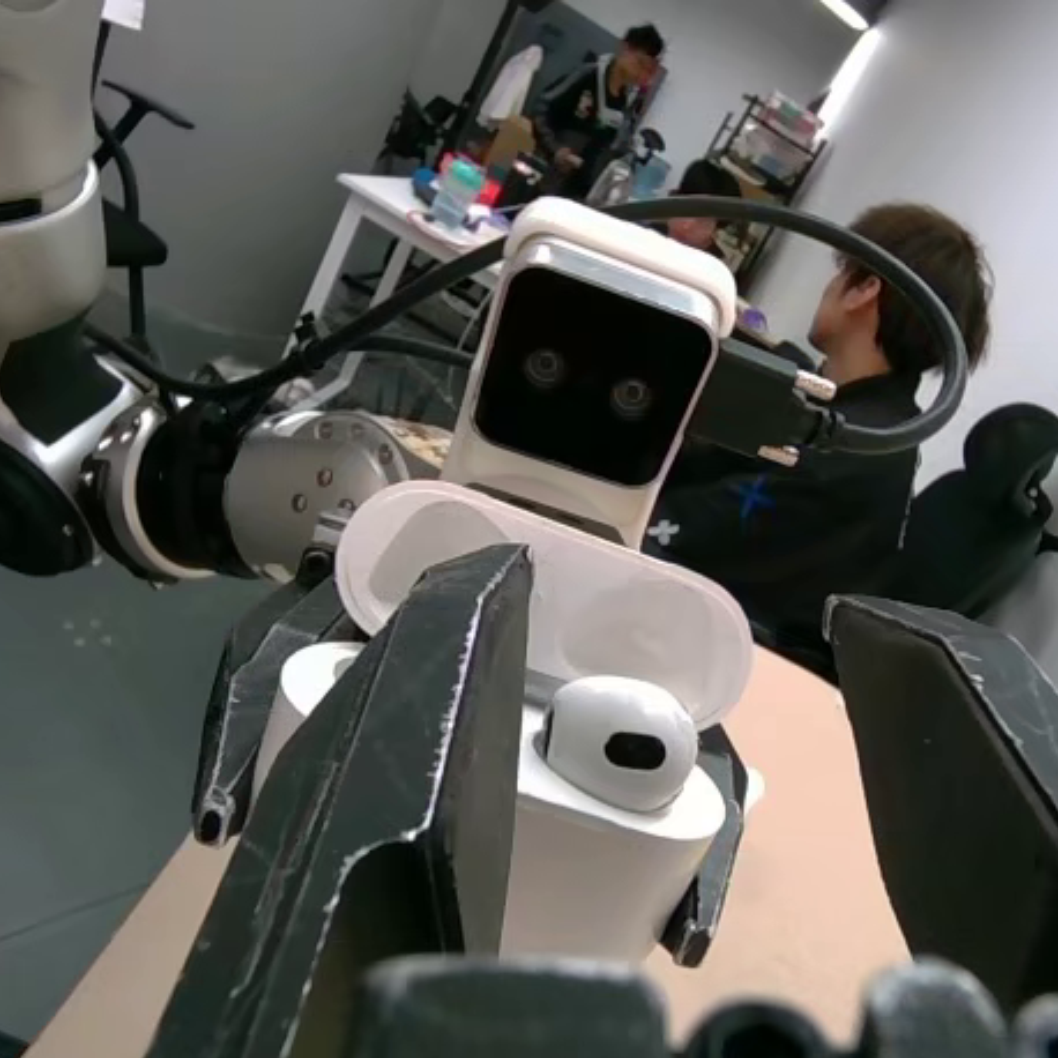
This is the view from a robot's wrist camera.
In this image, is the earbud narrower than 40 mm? yep
